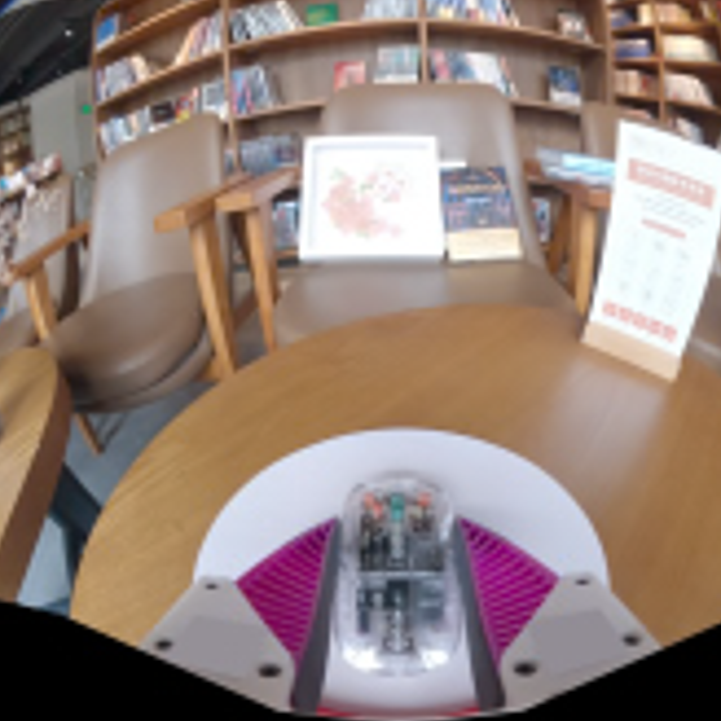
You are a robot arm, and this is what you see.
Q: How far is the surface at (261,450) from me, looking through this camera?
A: That's 0.270 meters.
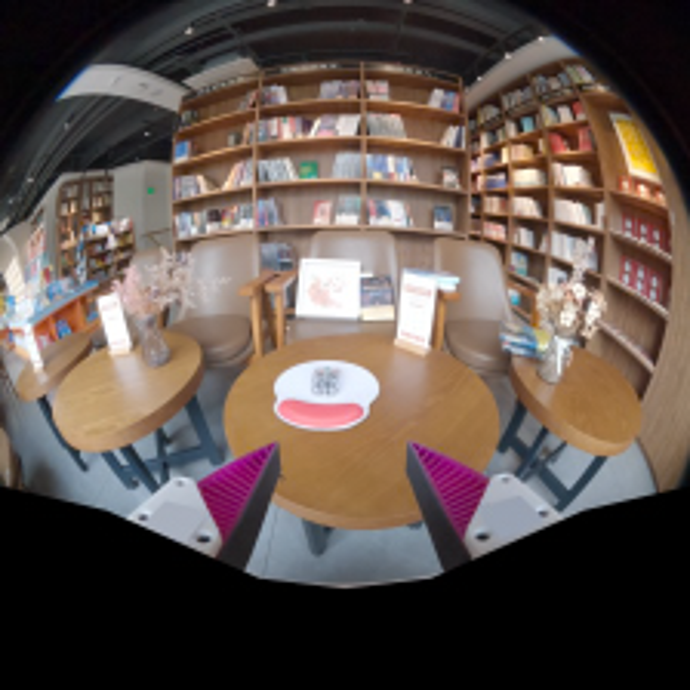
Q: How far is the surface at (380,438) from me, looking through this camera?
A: That's 0.470 meters.
